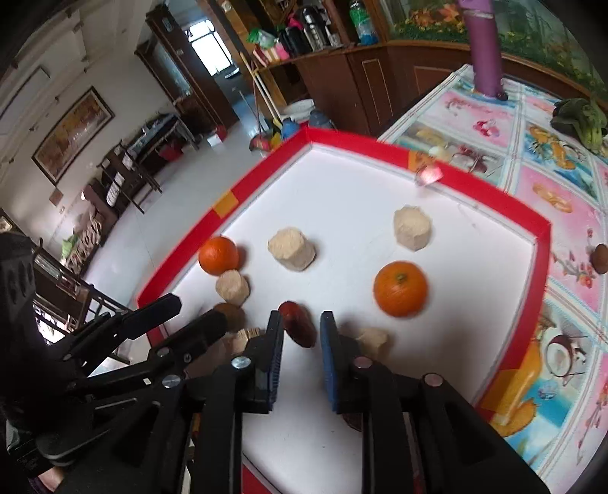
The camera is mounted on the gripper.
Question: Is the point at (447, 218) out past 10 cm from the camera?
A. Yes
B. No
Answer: A.

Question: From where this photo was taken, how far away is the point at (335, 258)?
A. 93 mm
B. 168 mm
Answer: B.

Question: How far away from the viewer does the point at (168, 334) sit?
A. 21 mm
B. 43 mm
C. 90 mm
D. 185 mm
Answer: D.

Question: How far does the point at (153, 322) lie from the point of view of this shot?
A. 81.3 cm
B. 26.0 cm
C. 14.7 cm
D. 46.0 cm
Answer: C.

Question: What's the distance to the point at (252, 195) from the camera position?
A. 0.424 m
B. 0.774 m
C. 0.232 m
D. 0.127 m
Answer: C.

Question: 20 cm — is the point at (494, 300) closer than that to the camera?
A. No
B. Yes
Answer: B.

